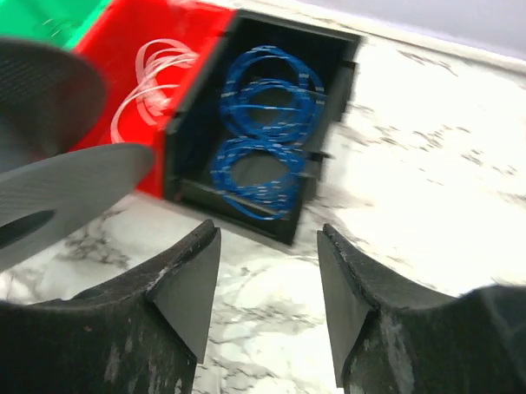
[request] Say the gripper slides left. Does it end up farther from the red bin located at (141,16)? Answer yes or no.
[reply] no
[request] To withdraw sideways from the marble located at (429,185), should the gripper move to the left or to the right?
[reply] left
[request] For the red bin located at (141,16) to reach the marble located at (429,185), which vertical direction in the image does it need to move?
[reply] down
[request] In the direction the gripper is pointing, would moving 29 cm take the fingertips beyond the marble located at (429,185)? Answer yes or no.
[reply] yes
